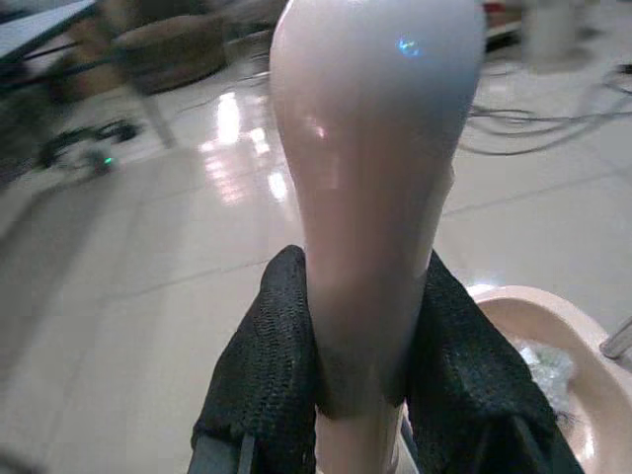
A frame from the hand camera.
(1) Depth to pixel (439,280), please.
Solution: approximately 7.2 cm
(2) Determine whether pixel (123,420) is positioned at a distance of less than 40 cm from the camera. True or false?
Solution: false
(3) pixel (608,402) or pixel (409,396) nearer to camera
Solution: pixel (409,396)
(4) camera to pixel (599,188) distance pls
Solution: approximately 103.6 cm
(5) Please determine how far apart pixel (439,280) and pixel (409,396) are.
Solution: approximately 2.3 cm
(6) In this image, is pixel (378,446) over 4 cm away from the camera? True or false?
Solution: true
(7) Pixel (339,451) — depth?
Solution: approximately 8.7 cm
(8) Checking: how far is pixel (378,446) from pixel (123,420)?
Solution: approximately 99.7 cm
